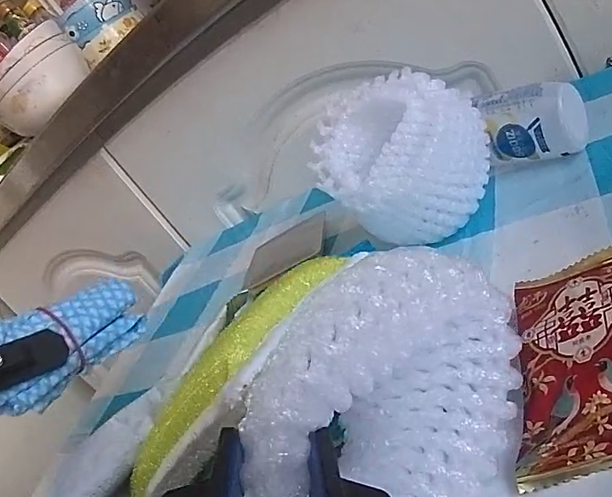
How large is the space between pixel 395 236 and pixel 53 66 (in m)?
0.45

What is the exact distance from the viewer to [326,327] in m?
0.13

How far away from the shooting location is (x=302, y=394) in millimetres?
125

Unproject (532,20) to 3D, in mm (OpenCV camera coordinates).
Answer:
(160, -166, 324)

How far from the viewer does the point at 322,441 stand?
0.375 feet

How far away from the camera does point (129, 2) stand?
2.118 feet

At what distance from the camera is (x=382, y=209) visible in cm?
24.1

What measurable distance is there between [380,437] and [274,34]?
1.122 ft

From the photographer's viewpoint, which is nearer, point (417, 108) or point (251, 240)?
point (417, 108)

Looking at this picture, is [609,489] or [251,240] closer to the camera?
[609,489]

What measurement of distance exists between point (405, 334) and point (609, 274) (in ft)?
0.26

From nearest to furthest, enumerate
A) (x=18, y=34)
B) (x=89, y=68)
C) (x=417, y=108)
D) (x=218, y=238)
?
(x=417, y=108), (x=218, y=238), (x=89, y=68), (x=18, y=34)

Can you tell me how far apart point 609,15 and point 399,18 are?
0.15 m

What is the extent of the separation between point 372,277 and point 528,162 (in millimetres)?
187

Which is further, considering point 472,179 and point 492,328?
point 472,179

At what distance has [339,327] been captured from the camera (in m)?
0.13

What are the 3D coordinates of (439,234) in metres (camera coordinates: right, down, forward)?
(0.068, -0.008, 0.262)

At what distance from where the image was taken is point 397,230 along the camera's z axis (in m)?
0.26

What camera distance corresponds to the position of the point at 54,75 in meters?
0.51

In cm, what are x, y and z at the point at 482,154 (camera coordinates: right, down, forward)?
(9.0, -4.9, 25.4)

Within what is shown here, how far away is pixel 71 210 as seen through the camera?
0.57 metres

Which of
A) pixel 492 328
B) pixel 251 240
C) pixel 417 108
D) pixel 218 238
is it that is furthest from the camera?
pixel 218 238

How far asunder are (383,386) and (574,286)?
8.3 cm
